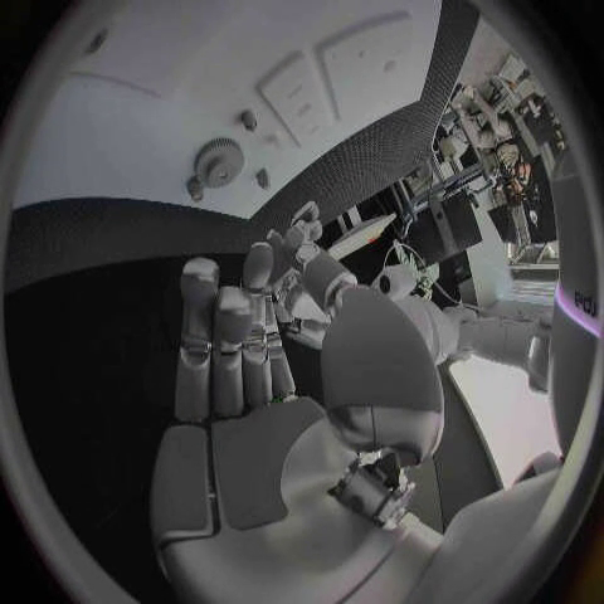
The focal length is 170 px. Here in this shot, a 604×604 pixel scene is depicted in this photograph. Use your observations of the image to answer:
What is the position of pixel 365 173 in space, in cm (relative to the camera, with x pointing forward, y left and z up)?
(38.5, -18.3, 27.6)

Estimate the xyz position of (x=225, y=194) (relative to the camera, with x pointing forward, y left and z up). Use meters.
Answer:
(0.235, 0.113, 0.136)

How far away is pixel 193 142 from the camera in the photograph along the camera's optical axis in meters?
0.13

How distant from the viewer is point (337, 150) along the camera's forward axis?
0.26 m

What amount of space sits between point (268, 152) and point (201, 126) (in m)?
0.10

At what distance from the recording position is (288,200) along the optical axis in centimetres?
36.4

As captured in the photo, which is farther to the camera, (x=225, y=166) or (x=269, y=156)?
(x=269, y=156)

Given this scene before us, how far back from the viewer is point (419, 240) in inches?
40.83

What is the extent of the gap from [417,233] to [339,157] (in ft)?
3.70

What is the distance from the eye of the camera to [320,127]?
192 millimetres

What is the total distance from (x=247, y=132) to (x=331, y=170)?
22.2cm

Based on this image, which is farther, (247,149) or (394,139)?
(394,139)

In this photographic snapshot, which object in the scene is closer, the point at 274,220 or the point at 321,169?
the point at 321,169

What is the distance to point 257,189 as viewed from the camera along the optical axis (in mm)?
266

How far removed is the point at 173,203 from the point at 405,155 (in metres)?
0.55

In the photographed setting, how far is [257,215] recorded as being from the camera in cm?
35.6

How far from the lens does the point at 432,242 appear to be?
954 millimetres

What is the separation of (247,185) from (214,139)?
4.15 inches

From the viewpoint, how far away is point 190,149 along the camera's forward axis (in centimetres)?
13.2

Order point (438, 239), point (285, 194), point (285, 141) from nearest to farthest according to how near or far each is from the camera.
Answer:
point (285, 141) < point (285, 194) < point (438, 239)

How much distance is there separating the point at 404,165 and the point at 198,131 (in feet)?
1.87

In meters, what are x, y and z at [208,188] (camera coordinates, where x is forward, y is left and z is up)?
(0.200, 0.125, 0.128)

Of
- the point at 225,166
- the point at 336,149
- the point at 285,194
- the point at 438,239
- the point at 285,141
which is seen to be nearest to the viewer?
the point at 225,166
